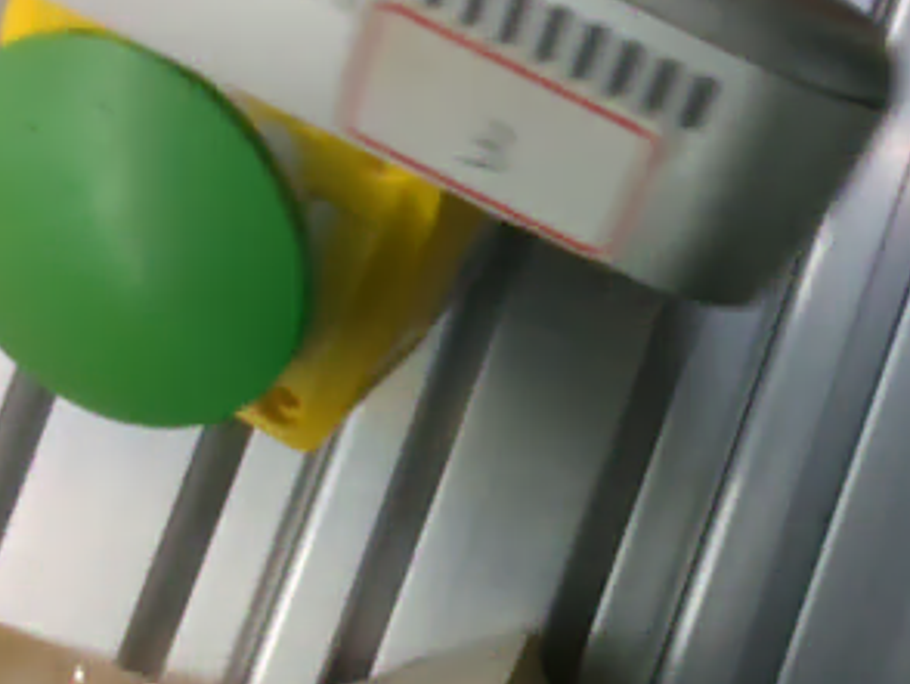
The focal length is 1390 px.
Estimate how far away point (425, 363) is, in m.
0.291
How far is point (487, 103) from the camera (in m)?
0.107
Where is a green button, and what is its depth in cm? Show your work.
Position in the image: (112, 208)
Edge pixels: (14, 43), (222, 416)
Size in pixels = sqrt((222 - 14)^2 + (416 - 43)^2) = 427 px
Actual size: about 5.8 cm
Depth = focal length * actual size / size in pixels = 1390 * 5.8 / 427 = 18.9 cm
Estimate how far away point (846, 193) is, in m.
0.294
